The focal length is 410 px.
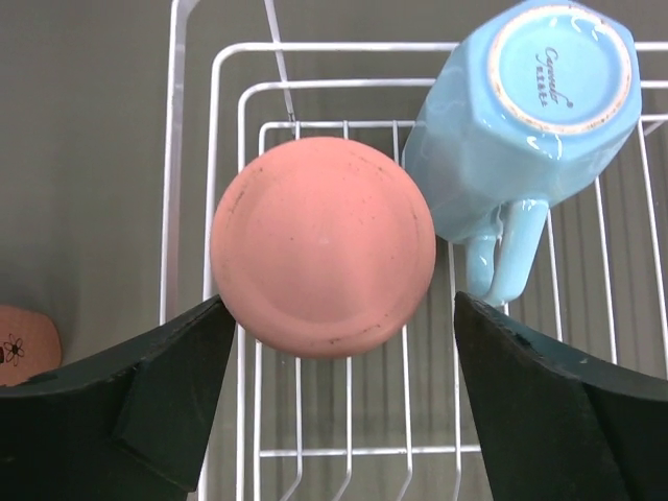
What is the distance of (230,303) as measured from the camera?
4.20 inches

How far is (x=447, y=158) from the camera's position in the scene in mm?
161

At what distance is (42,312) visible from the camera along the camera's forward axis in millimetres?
248

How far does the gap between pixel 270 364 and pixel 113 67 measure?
21.9 cm

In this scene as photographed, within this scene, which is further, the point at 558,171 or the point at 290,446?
the point at 290,446

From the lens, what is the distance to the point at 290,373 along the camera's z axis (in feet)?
0.78

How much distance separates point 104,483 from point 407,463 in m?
0.19

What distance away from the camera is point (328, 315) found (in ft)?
0.34

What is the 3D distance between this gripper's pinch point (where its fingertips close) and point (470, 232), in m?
0.09

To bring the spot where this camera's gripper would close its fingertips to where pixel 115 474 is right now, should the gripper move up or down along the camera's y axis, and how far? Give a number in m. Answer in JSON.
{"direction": "down", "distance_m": 0.023}

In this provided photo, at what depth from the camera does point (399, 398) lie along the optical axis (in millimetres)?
239

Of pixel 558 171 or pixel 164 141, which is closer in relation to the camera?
pixel 558 171

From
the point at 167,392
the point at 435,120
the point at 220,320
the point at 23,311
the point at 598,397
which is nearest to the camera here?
the point at 598,397

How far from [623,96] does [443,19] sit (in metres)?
0.18

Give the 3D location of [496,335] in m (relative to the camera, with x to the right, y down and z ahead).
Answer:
(0.041, 0.022, 0.107)

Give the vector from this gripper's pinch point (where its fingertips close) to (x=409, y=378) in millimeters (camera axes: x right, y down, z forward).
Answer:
(40, 56, 91)

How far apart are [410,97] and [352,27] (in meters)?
0.06

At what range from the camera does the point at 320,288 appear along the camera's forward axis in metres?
0.10

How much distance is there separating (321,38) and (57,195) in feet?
0.65

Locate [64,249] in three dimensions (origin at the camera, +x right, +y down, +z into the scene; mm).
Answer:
(-172, -1, 252)

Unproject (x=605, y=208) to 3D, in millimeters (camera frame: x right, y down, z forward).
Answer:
(170, -27, 257)

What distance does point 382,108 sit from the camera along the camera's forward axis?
264 mm

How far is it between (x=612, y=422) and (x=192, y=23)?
1.017 ft

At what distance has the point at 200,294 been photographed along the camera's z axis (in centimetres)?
25.0

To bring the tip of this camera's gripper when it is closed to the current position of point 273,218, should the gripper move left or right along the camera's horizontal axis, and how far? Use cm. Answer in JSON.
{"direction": "left", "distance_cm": 1.8}

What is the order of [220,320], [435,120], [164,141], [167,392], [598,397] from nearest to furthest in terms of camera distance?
[598,397]
[167,392]
[220,320]
[435,120]
[164,141]

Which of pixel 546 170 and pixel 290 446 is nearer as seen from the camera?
pixel 546 170
